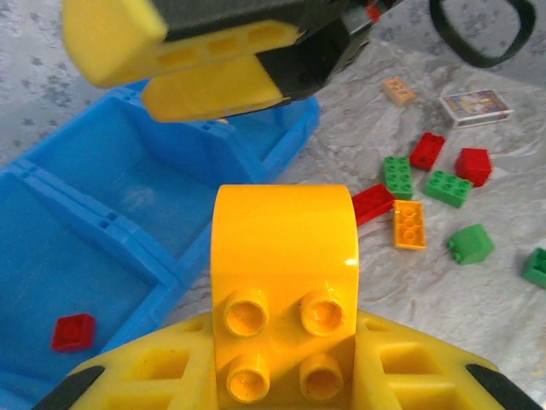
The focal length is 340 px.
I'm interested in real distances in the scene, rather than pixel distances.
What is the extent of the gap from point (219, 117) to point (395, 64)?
568 mm

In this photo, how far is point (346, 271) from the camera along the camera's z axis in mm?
70

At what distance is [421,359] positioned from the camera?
2.54 inches

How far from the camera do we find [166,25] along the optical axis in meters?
0.072

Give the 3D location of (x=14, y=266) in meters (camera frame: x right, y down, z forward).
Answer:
(-0.326, 0.075, 0.409)

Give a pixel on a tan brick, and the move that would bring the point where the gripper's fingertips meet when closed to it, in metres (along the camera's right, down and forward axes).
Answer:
(398, 90), offset (0.203, -0.229, 0.467)

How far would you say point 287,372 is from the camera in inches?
2.85

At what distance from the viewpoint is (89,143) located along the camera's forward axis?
438 millimetres

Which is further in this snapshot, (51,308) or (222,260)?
(51,308)

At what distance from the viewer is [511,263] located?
14.52 inches

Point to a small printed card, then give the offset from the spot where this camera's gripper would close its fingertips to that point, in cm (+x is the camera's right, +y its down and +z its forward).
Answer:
(477,104), offset (31.1, -19.3, 42.5)

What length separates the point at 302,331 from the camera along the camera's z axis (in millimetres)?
71

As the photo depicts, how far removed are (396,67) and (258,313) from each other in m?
0.657

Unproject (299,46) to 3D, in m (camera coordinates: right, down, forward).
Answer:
(0.010, -0.075, 0.157)

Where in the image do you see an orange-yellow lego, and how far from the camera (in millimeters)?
(283,257), 70 millimeters

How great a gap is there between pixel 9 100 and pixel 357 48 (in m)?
0.515

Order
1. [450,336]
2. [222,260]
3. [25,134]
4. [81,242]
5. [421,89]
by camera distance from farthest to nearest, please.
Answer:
[421,89], [25,134], [81,242], [450,336], [222,260]

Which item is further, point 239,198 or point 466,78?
point 466,78

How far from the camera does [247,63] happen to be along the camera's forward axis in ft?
0.515

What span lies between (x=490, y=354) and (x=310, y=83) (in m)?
0.316
